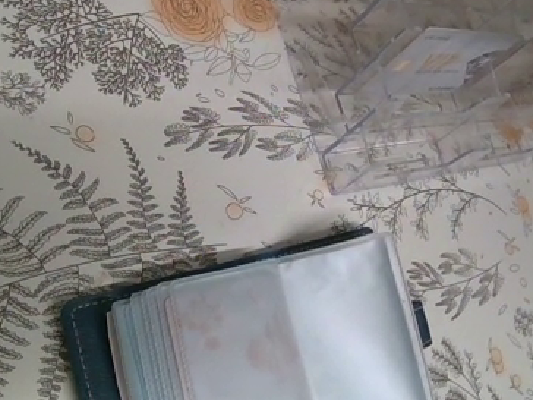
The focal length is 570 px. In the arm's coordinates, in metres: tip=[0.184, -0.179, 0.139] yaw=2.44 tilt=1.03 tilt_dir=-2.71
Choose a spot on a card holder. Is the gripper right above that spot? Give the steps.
Card holder: pixel (84, 315)
Going straight down, the gripper lands at: (45, 392)
Error right in the image ≈ 0.008 m
Error up in the image ≈ 0.024 m
Image right, in the arm's axes = (cos(yaw), sin(yaw)) = (cos(2.44), sin(2.44)) = (-0.764, 0.645)
Image up, in the arm's axes = (-sin(yaw), cos(yaw)) = (-0.645, -0.764)
Move = error right · image right + error up · image up = 0.008 · (-0.764, 0.645) + 0.024 · (-0.645, -0.764) = (-0.022, -0.013) m
Goal = tip + move = (0.184, -0.179) + (-0.022, -0.013) = (0.162, -0.192) m
Length of the move = √((-0.022)² + (-0.013)²) = 0.026 m
Lined up (within 0.02 m)? 0.026 ≥ 0.02, so no
